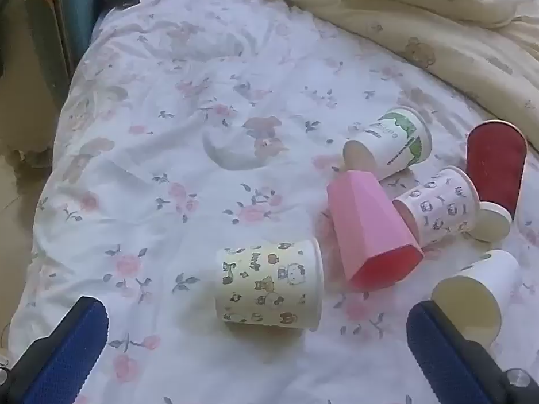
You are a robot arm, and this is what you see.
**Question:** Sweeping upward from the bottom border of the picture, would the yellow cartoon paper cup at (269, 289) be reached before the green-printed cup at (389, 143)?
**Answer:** yes

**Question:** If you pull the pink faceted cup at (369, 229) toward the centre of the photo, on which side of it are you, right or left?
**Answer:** left

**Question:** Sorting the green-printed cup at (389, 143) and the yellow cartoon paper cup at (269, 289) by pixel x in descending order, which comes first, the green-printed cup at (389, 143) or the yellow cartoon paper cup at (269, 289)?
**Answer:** the green-printed cup

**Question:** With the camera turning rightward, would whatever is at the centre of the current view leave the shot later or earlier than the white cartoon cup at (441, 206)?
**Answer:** earlier

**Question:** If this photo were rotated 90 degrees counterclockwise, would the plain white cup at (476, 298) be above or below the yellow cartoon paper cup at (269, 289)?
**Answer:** above

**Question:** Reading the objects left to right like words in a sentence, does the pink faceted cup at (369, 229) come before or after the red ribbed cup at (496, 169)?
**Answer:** before

